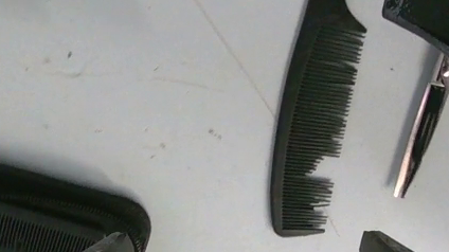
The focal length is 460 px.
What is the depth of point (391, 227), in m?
0.27
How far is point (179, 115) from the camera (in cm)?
22.3
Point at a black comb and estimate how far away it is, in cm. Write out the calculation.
Pixel: (320, 81)
Edges: (286, 76), (351, 89)
Size in pixels = √((351 - 286)² + (89 - 76)²) = 66 px
Real size ≈ 3.5 cm
Distance = focal length · real size / size in pixels = 460 · 3.5 / 66 = 24.4 cm
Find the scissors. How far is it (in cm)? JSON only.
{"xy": [438, 88], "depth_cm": 24.0}
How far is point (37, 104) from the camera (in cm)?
21.0
